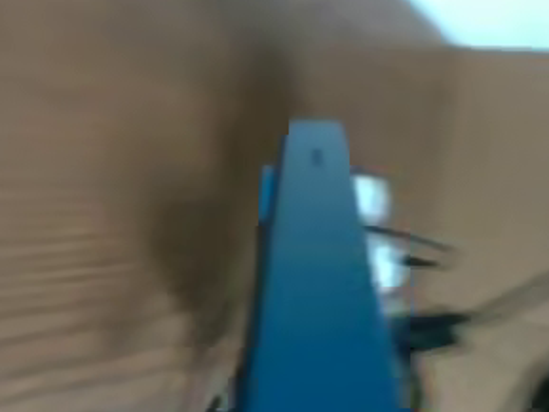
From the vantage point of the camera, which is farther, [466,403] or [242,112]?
[466,403]

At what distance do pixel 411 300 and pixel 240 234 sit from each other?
577mm

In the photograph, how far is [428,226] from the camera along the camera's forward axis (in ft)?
3.181

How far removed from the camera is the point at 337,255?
3.92 inches

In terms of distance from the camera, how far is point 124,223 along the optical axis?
33.3 centimetres

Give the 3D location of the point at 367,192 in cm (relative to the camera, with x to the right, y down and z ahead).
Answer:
(9.0, -1.3, 59.6)

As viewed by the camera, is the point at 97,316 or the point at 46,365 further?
the point at 97,316

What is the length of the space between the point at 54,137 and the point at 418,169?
659 mm

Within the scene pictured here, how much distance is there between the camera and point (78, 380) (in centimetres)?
32.0

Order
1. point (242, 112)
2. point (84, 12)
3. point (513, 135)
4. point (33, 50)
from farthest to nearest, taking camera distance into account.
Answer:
point (513, 135)
point (242, 112)
point (84, 12)
point (33, 50)

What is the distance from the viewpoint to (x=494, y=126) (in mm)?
938

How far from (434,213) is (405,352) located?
0.710m

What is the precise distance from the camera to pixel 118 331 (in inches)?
13.52

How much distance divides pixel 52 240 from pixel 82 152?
4.4 cm

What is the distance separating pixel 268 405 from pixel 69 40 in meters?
0.249

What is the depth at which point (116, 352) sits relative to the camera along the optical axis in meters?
0.345

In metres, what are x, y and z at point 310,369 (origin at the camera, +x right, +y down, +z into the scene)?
(0.005, 0.021, 0.078)

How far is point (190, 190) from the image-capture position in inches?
15.16

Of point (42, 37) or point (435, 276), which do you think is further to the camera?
point (435, 276)

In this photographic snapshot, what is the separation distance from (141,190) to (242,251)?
130mm

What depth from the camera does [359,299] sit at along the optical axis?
91mm

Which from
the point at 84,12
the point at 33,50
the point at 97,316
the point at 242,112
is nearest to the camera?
the point at 33,50

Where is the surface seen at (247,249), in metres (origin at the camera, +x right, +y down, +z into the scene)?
(-0.020, 0.033, 0.463)
